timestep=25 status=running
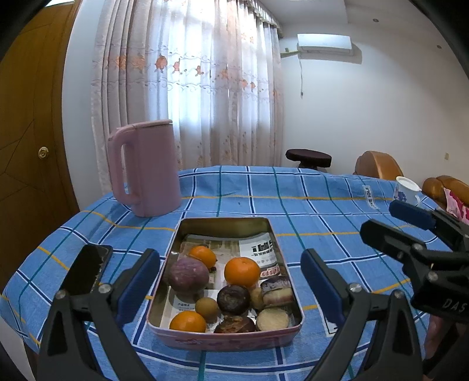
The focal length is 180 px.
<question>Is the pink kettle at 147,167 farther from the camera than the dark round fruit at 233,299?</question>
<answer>Yep</answer>
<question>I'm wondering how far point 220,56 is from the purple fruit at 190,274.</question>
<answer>Approximately 1.593 meters</answer>
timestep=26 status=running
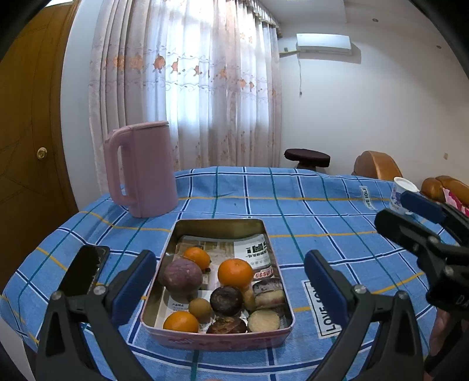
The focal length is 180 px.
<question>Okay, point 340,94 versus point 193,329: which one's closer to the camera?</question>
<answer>Point 193,329</answer>
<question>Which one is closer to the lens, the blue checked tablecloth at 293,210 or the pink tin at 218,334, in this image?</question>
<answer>The pink tin</answer>
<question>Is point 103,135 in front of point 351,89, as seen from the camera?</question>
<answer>Yep</answer>
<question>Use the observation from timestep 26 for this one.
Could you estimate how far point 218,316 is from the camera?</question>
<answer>Approximately 0.178 meters</answer>
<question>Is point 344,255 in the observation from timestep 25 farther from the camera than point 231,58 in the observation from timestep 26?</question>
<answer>Nope</answer>
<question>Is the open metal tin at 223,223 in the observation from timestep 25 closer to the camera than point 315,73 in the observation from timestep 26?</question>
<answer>Yep</answer>
